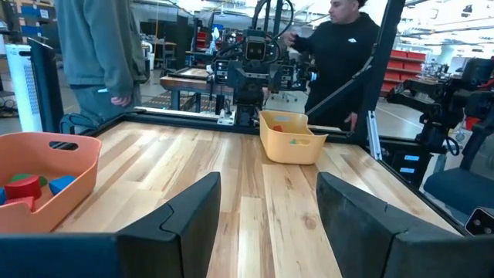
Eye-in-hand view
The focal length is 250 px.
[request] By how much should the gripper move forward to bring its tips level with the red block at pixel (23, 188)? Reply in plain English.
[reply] The gripper's remaining advance to be level with the red block at pixel (23, 188) is 20.0 cm.
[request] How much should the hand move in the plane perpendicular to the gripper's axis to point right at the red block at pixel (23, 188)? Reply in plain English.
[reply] To line the gripper up with the red block at pixel (23, 188), it should move 32.1 cm to the left and 12.2 cm down.
